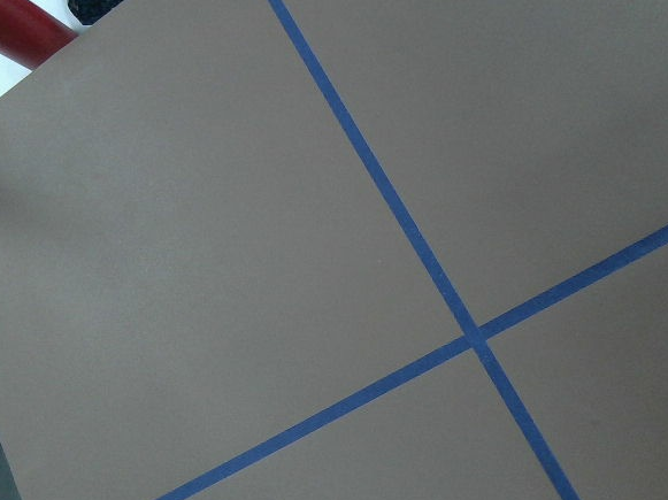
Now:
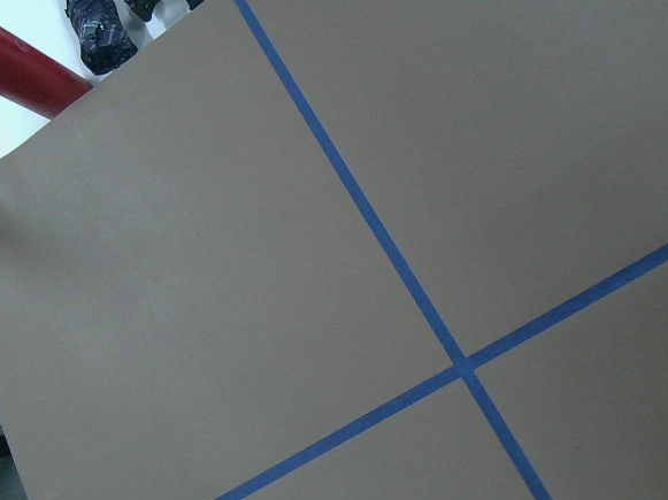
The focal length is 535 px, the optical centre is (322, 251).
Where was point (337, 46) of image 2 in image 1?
out of view
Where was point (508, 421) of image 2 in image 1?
[521, 394]
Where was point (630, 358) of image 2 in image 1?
[653, 329]
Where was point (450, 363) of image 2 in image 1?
[460, 333]
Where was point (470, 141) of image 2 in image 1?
[488, 97]
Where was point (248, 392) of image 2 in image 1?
[245, 361]
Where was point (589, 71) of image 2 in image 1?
[618, 23]
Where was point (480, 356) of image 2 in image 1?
[492, 326]
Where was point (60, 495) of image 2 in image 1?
[45, 466]
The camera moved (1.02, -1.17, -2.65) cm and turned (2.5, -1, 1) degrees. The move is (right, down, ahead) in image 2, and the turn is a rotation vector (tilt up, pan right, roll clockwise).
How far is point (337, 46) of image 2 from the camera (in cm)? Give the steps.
Match in image 1: out of view, so can't triangulate
Depth by eye ≈ 45.7 cm
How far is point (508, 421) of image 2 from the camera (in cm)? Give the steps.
Match in image 1: (521, 394)
Lens distortion: small
Without the rotation = (521, 394) rotated by (-2.5, 1, -1) degrees = (537, 417)
Disparity in x = 537 − 508 = 29 px
Pixels from centre = 537 − 322 = 215 px
Depth = (focal length × move right − pixels from centre × move ahead) / disparity = (535 × 1.02 − 215 × (-2.65)) / 29 = (545.7 − (-569.75)) / 29 = 1115.45 / 29 = 38.5 cm
